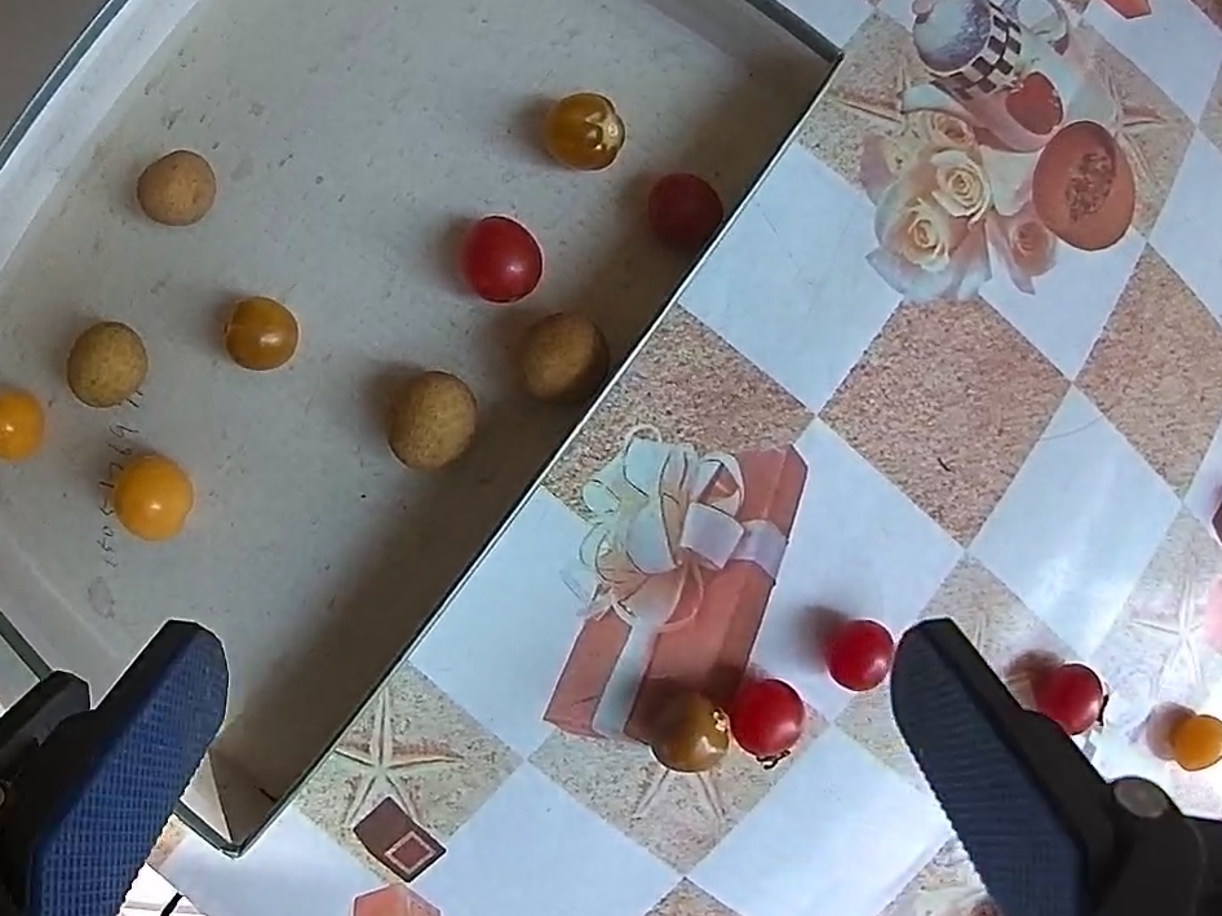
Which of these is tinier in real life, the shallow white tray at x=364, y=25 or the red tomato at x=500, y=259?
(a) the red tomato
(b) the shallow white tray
(a) the red tomato

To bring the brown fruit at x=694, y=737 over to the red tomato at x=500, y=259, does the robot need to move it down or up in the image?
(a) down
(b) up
(b) up

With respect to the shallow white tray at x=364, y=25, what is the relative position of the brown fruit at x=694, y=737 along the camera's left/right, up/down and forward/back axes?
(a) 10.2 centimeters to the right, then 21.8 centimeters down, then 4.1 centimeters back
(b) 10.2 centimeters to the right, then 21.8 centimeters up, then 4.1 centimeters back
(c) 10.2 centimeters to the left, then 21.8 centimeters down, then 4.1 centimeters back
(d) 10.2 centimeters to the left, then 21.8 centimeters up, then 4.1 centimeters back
(a) 10.2 centimeters to the right, then 21.8 centimeters down, then 4.1 centimeters back

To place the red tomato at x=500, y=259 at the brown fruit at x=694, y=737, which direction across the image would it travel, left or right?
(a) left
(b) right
(b) right

